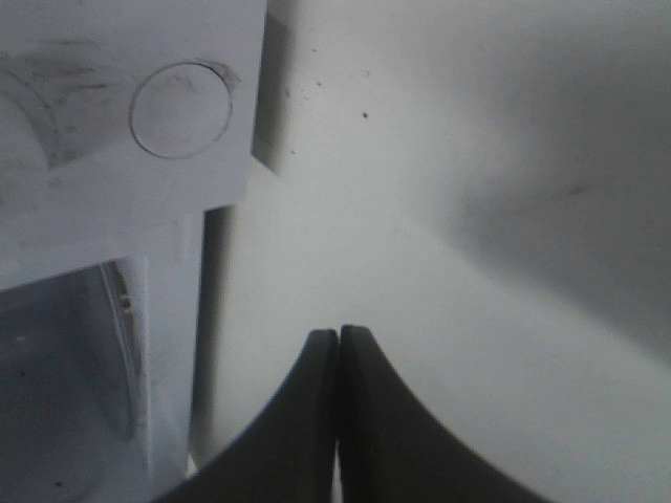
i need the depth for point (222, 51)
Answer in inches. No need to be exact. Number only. 7
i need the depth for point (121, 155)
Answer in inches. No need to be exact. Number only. 7
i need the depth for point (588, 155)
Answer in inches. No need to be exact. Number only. 5
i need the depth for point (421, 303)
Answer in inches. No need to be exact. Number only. 7
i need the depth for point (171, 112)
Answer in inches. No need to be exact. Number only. 7
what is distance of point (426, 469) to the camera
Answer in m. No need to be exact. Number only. 0.07
